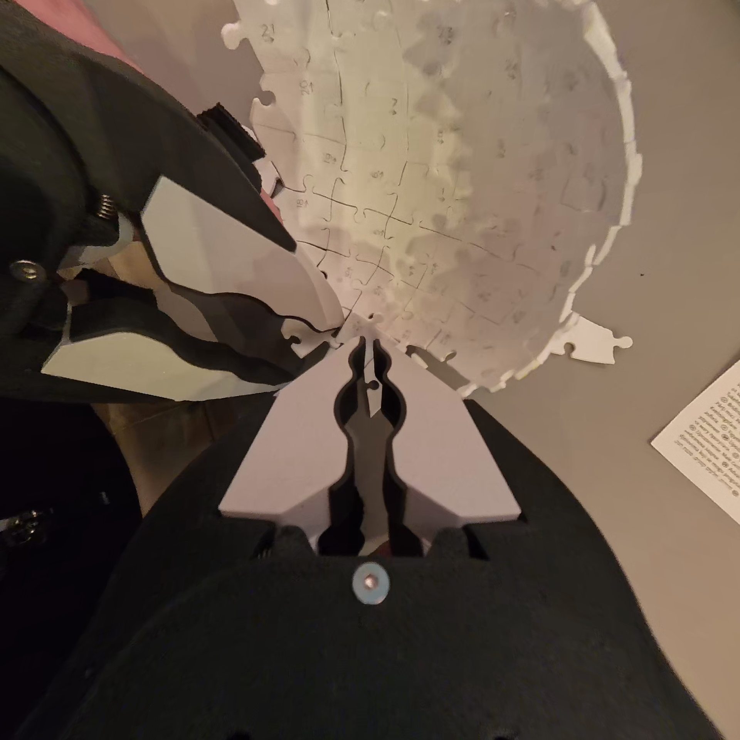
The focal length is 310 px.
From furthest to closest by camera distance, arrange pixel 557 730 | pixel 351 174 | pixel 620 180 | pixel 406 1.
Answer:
pixel 351 174 > pixel 406 1 > pixel 620 180 > pixel 557 730

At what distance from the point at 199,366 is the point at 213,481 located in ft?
0.210

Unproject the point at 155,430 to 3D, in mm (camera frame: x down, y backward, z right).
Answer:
(37, -191, -132)

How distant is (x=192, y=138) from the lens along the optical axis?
0.239ft

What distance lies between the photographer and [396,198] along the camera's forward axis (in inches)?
5.73

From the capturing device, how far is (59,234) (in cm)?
7.0

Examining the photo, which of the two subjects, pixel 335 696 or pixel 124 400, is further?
pixel 124 400

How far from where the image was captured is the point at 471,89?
0.335ft

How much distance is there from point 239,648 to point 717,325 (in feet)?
0.726

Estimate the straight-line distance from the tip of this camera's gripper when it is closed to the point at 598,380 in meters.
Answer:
0.115

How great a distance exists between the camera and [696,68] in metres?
0.154

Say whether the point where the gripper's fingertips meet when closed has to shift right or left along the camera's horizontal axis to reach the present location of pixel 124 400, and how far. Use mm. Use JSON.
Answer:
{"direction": "left", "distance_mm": 91}

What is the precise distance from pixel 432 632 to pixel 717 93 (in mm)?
260

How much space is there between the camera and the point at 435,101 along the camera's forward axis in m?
0.113

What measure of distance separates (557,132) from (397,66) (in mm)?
64

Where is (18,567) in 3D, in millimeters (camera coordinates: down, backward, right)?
(75, -118, -134)

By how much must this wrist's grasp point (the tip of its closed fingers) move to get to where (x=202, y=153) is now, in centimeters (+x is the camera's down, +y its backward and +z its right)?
(-3.8, 7.7, -4.1)

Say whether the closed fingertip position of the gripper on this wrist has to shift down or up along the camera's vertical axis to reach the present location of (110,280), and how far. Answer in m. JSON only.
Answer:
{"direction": "up", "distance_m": 0.019}

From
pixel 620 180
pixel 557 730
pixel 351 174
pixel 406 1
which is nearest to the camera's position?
pixel 557 730

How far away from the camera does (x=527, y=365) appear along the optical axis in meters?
0.101

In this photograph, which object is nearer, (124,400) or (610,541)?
(124,400)

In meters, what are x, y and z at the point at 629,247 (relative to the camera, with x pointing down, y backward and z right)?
(-0.061, -0.155, 0.129)

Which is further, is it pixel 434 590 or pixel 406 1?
pixel 406 1

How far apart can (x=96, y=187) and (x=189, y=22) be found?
0.204m

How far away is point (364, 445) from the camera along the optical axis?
0.543ft

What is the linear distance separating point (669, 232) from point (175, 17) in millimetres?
301

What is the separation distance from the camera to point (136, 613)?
0.049m
